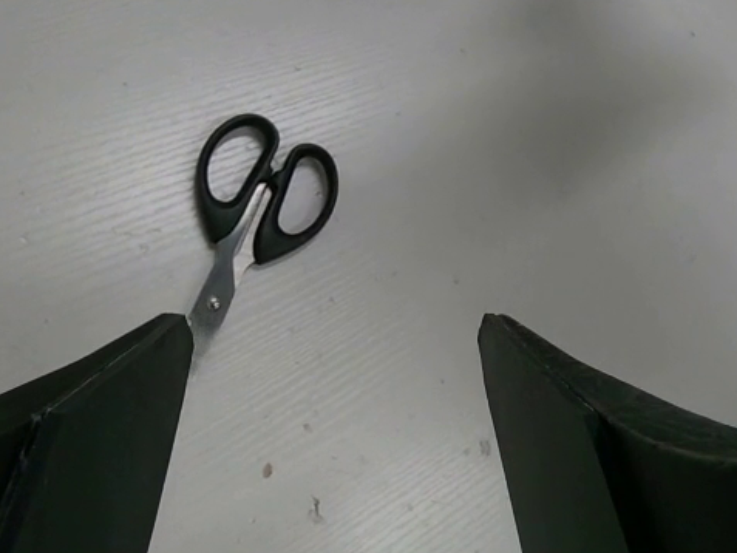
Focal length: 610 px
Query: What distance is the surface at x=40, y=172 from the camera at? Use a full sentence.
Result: The surface at x=40, y=172 has a depth from the camera of 24 centimetres.
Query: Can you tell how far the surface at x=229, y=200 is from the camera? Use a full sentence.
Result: In camera coordinates, the surface at x=229, y=200 has a depth of 27 centimetres.
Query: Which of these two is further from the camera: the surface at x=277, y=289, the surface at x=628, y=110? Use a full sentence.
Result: Checking the surface at x=277, y=289 against the surface at x=628, y=110, the farther from the camera turns out to be the surface at x=628, y=110.
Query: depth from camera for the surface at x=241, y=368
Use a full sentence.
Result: The surface at x=241, y=368 sits 26 centimetres from the camera.
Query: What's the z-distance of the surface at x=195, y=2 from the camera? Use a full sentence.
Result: From the lens, the surface at x=195, y=2 is about 28 centimetres away.
